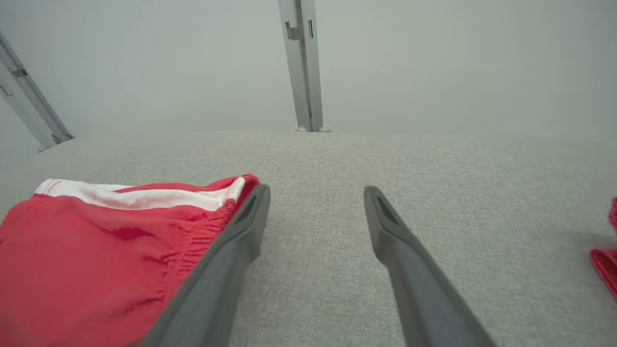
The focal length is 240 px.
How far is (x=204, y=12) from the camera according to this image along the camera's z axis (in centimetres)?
57.1

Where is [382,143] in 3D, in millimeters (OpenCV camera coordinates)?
(105, -40, 333)

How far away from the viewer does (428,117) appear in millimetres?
607

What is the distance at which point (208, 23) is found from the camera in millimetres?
584

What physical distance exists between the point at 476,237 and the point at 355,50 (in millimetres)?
499

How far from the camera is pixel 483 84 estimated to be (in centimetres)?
53.7

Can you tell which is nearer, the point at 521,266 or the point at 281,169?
the point at 521,266

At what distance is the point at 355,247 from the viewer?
0.617 feet

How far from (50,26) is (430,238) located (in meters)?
1.119

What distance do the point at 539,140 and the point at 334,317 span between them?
1.167 ft

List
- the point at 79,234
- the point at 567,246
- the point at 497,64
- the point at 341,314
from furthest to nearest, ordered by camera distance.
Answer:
the point at 497,64 > the point at 79,234 > the point at 567,246 > the point at 341,314

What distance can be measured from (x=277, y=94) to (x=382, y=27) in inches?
11.86

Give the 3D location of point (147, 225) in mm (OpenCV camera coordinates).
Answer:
(-129, 43, 190)

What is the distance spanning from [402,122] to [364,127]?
0.099 meters

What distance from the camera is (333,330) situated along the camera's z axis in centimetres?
14.4

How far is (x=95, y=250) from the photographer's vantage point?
0.193m

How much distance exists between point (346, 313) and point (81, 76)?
1.062m

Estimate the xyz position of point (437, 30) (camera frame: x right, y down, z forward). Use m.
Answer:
(0.275, -0.302, 0.496)

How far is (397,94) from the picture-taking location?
59.0 cm

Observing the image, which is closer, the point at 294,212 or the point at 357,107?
the point at 294,212

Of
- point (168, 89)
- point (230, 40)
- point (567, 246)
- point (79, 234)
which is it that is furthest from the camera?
point (168, 89)

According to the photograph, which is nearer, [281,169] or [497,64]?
[281,169]

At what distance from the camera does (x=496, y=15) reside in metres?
0.459
